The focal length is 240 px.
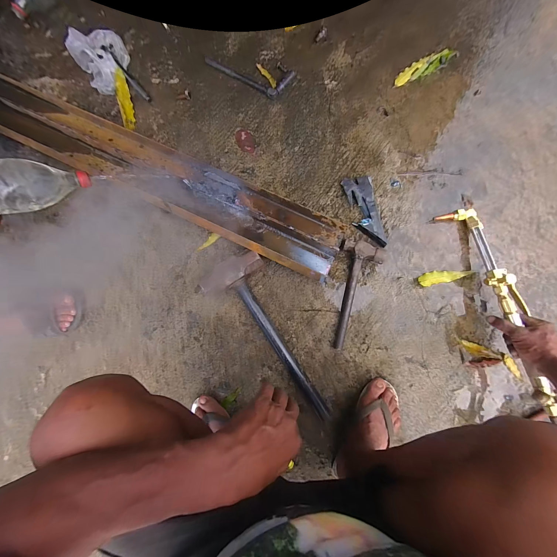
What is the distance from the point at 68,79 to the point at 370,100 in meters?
0.83

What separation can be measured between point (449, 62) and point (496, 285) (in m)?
0.56

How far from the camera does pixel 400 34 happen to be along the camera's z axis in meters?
0.61

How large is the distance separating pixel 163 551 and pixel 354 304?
1.683 ft

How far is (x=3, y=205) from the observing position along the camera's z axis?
391 millimetres

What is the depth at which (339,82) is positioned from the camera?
2.042 ft

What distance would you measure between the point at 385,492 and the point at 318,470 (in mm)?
294

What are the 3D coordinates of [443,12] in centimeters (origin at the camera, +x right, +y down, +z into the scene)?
(41.4, -66.8, 60.4)

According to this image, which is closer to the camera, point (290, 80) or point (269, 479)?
point (269, 479)

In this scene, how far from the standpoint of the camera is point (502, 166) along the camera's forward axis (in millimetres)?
585

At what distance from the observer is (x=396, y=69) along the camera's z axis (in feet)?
2.02

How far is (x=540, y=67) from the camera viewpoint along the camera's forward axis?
1.911 feet

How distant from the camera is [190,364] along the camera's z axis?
60.8 cm

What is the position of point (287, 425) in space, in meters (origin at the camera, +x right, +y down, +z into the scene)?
(0.010, 0.172, 0.281)

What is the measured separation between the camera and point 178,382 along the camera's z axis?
613mm

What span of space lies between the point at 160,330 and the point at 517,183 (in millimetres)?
954

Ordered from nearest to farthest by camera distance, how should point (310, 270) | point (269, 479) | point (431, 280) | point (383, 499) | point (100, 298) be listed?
point (269, 479), point (383, 499), point (310, 270), point (431, 280), point (100, 298)

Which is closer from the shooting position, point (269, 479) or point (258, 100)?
point (269, 479)

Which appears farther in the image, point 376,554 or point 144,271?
point 144,271

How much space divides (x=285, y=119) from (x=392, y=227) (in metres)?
0.39

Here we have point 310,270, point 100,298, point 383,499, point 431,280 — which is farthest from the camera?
point 100,298

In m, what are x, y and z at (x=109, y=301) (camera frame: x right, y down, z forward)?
(-0.448, 0.062, 0.637)

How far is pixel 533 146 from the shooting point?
1.907 feet
